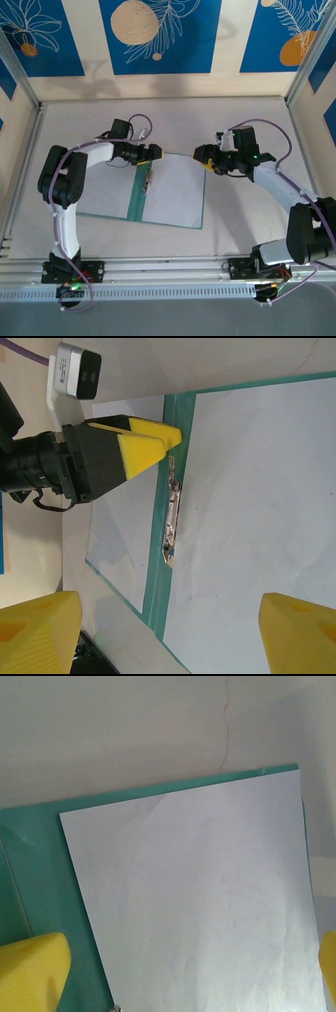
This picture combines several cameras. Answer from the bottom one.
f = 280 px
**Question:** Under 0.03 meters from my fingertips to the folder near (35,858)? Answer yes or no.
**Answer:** no

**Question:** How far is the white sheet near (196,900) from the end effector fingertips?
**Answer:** 5.6 centimeters

